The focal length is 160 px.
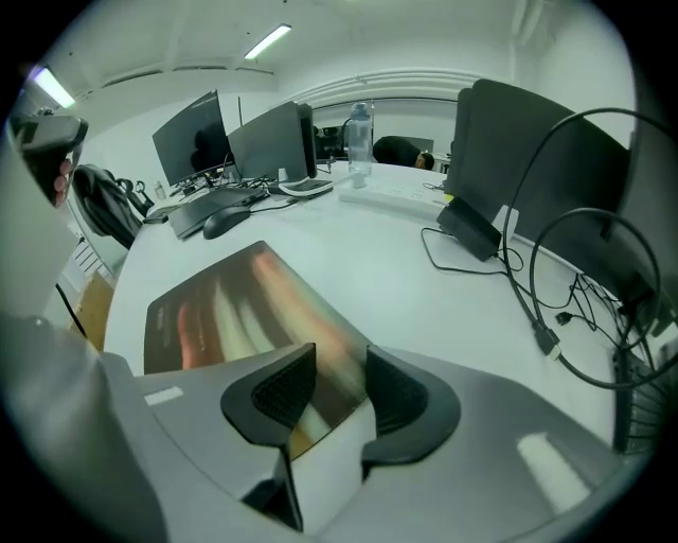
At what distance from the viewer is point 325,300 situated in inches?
5.72

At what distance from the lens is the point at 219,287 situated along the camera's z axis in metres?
0.16

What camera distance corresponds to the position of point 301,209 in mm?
316

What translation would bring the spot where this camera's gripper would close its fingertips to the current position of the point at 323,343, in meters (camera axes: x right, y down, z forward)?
(-0.006, 0.004, 0.009)

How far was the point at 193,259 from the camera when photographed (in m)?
0.21

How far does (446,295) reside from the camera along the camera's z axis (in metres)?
0.14

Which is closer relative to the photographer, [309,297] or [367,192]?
[309,297]

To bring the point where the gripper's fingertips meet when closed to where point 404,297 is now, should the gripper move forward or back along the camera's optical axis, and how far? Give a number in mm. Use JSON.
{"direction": "forward", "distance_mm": 39}

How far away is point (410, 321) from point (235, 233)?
1.008 feet

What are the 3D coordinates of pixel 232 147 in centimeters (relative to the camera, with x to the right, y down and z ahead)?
(-51.7, -57.5, 56.3)

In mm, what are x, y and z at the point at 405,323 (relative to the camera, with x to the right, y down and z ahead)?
(54, 47, 126)

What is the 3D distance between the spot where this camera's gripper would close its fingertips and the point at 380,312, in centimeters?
5.3

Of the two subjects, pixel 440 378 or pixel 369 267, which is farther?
pixel 369 267

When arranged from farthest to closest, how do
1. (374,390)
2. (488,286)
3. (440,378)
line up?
(488,286) → (374,390) → (440,378)

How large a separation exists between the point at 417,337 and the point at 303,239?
0.627 ft

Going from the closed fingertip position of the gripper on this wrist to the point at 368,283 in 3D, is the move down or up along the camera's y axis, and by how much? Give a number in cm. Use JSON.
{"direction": "up", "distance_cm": 3.7}

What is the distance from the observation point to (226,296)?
0.495ft

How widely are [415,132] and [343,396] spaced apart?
3760mm

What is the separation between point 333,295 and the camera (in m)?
0.15

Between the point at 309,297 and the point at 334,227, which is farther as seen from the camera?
the point at 334,227

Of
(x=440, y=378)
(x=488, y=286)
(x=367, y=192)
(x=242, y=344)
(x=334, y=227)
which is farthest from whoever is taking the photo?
(x=367, y=192)

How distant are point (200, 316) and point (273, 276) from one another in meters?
0.09

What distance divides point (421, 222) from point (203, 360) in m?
0.34

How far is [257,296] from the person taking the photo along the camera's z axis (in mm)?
150

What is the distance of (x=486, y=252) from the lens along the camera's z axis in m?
0.16

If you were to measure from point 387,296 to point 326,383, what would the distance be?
9.2 cm

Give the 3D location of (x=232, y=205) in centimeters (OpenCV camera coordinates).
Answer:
(-26.4, -15.4, 32.9)
